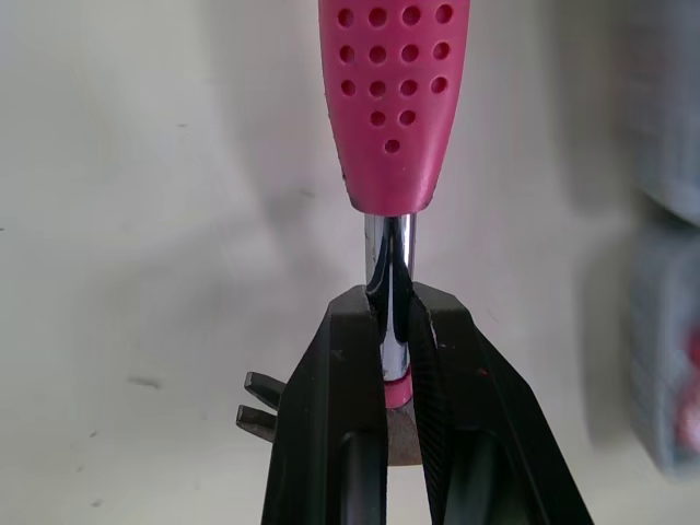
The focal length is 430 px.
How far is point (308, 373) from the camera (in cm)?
6.9
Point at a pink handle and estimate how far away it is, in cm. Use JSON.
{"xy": [392, 55], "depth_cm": 6.7}
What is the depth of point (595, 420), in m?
0.173
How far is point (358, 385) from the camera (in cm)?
6.3
